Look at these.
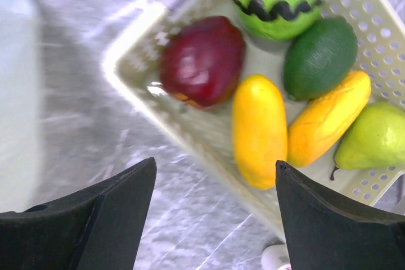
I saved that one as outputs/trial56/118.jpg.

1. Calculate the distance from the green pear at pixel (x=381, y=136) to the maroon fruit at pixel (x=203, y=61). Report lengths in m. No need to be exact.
0.20
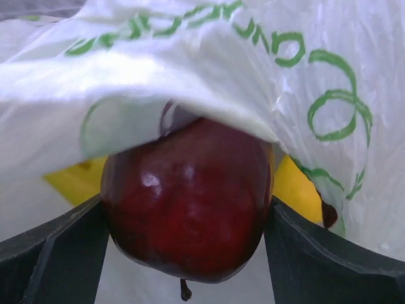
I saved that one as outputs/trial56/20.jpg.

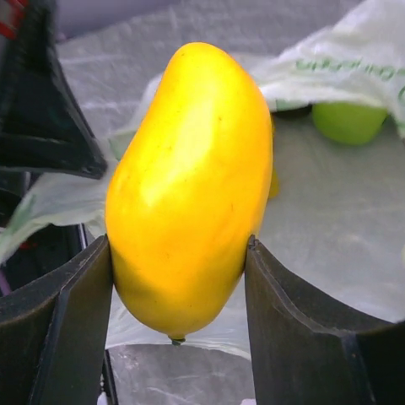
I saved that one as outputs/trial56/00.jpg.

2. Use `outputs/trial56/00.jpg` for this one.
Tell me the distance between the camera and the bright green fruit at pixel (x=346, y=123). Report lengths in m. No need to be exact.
0.35
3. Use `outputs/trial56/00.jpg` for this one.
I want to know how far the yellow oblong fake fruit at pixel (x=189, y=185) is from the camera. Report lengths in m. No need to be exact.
0.12
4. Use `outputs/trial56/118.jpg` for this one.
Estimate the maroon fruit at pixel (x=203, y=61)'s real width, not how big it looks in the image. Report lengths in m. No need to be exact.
0.07
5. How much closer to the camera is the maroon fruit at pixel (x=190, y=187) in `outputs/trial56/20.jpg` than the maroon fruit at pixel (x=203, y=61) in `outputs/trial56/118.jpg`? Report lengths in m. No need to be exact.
0.09
